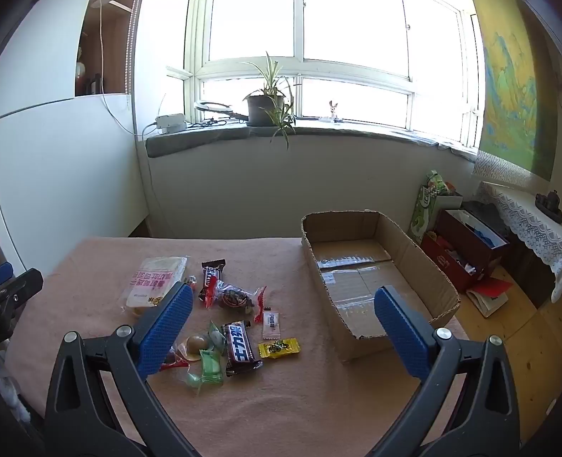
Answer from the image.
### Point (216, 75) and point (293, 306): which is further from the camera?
Point (216, 75)

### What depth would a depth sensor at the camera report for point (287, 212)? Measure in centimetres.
Roughly 84.8cm

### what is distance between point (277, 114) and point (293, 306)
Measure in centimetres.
Roughly 51.6cm

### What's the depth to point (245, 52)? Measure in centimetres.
Roughly 111.7cm

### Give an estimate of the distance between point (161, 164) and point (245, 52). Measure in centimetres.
Roughly 104.3cm

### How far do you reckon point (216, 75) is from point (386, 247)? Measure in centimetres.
Roughly 144.9cm

